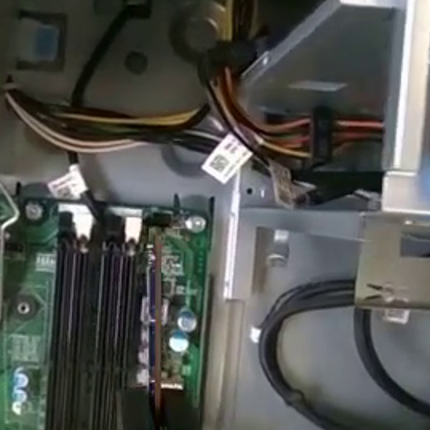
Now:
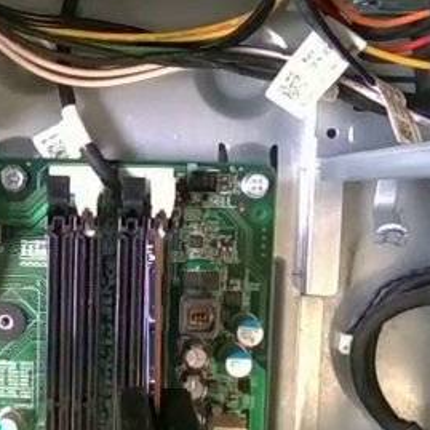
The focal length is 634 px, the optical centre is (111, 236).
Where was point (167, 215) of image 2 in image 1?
[135, 241]
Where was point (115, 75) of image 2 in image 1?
[106, 145]
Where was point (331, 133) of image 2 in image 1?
[249, 191]
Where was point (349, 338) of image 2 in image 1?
[258, 331]
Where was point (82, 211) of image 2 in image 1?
[80, 236]
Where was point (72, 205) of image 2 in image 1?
[73, 231]
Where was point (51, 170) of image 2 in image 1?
[60, 207]
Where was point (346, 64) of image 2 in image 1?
[251, 153]
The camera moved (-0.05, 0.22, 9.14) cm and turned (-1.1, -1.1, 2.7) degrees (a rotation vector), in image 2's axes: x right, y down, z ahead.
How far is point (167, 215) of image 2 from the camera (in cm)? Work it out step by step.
Match in image 1: (135, 241)
Lens distortion: small
With the camera's turn undone = (135, 241) rotated by (1.1, 1.1, -2.7) degrees = (147, 227)
Shift in x = 147 - 167 = -20 px
Pixels from centre = 147 - 111 = 36 px
Depth = (focal length · move right - pixels from centre · move ahead) / shift = (634 · (-0.05) - 36 · 9.14) / (-20) = (-31.7 - 329.04) / (-20) = -360.74 / (-20) = 18.0 cm
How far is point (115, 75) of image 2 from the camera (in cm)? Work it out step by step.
Match in image 1: (106, 145)
Lens distortion: small
With the camera's turn undone = (106, 145) rotated by (1.1, 1.1, -2.7) degrees = (114, 133)
Shift in y = 133 - 75 = 58 px
Pixels from centre = 133 - 236 = -103 px
Depth = (focal length · move down - pixels from centre · move ahead) / shift = (634 · 0.22 - (-103) · 9.14) / 58 = (139.48 - (-941.42)) / 58 = 1080.9 / 58 = 18.6 cm
